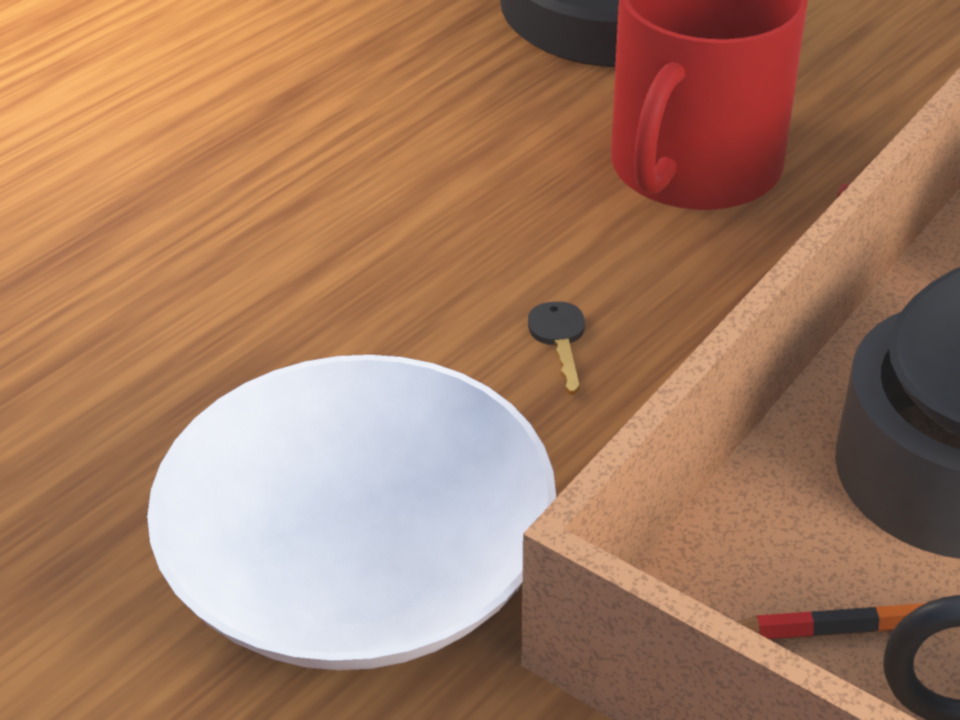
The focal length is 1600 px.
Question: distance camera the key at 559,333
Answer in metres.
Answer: 0.723

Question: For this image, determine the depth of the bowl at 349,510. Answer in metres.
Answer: 0.646

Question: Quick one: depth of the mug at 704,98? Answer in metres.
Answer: 0.749

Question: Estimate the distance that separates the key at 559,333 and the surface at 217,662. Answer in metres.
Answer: 0.222

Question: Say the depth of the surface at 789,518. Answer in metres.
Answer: 0.642

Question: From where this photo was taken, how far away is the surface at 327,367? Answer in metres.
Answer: 0.654

